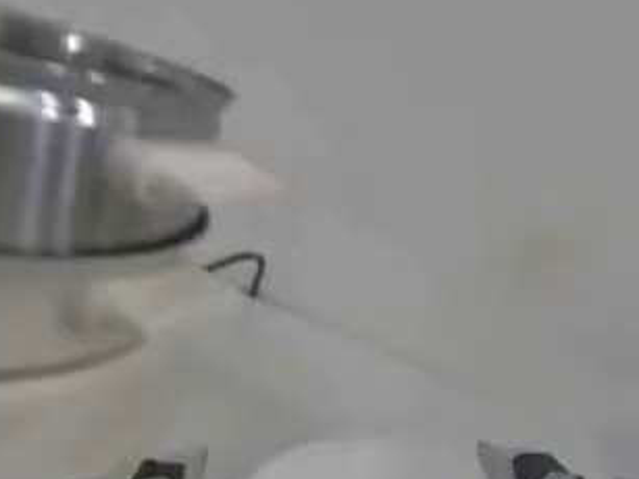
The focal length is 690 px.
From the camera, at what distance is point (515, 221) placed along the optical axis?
0.61 metres

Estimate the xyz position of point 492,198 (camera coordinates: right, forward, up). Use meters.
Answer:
(0.153, 0.616, 0.035)

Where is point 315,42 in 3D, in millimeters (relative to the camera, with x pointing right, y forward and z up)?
(-4, 652, 180)

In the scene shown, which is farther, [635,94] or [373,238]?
[373,238]

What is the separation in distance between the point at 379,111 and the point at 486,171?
4.37 inches

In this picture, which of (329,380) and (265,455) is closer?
(265,455)

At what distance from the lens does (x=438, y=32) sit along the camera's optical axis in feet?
2.01

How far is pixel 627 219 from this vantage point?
57.9 centimetres

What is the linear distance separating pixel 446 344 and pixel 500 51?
0.868 feet

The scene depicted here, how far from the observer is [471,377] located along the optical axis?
642 mm

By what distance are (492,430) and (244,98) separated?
39.6cm

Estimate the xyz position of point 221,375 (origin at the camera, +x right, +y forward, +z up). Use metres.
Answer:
(-0.074, 0.513, -0.104)

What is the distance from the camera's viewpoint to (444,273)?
2.094 ft

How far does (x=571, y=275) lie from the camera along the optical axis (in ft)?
1.97

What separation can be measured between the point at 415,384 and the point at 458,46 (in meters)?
0.31

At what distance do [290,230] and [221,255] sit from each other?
0.08 m

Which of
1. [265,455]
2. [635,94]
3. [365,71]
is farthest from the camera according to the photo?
[365,71]

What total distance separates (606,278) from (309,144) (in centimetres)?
29.6

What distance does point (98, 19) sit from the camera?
732 millimetres

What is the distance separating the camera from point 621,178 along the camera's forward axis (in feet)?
1.89

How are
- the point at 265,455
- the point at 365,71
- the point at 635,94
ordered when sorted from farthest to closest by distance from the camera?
the point at 365,71, the point at 635,94, the point at 265,455

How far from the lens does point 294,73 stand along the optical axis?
0.66 m
